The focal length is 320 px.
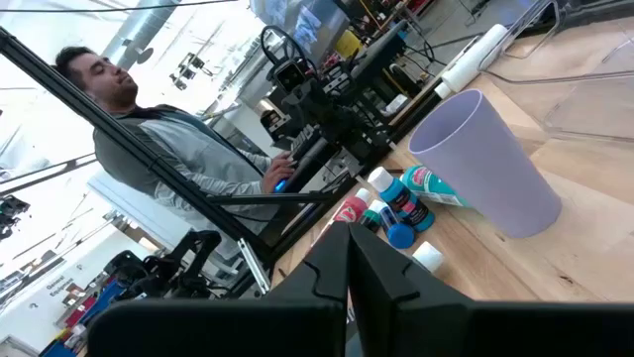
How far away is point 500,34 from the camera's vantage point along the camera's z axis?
23.66 inches

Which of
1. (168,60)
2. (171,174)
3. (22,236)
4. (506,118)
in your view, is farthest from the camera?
(168,60)

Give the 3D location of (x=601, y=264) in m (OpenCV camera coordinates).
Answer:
(0.202, 0.060, 0.227)

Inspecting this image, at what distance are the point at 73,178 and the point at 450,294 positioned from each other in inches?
184.01

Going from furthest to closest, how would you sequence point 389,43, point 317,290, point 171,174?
point 389,43, point 171,174, point 317,290

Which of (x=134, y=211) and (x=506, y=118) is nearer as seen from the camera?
(x=506, y=118)

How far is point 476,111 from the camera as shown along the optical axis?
24.6 cm

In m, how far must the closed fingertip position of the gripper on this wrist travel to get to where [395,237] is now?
0.325

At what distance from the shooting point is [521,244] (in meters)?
0.290

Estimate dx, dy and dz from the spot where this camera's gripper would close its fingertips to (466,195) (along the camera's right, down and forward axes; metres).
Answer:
(0.124, -0.004, 0.181)

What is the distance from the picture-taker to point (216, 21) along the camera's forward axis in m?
4.322

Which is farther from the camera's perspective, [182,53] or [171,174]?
[182,53]

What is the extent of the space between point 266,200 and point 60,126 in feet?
12.539

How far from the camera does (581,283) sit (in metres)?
0.229

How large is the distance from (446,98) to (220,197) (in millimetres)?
557

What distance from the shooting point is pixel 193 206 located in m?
0.786

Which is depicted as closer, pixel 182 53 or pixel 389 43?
pixel 389 43

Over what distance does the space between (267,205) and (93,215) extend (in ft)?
13.210

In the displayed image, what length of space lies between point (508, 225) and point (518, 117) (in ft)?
0.703

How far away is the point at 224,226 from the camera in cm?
79.1

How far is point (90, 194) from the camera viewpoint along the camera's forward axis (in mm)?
3909

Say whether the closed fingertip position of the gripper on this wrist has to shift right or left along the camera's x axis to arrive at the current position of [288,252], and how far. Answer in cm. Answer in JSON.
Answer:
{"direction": "left", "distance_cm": 8.2}

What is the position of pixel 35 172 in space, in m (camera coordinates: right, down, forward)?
(-2.915, -0.084, 3.295)

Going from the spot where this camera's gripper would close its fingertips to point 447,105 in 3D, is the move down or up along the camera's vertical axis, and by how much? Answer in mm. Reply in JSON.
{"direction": "up", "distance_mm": 90}

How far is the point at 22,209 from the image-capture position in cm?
354.5

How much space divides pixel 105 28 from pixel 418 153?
4152 millimetres

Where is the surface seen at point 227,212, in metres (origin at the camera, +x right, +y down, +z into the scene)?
(-0.223, 0.080, 0.796)
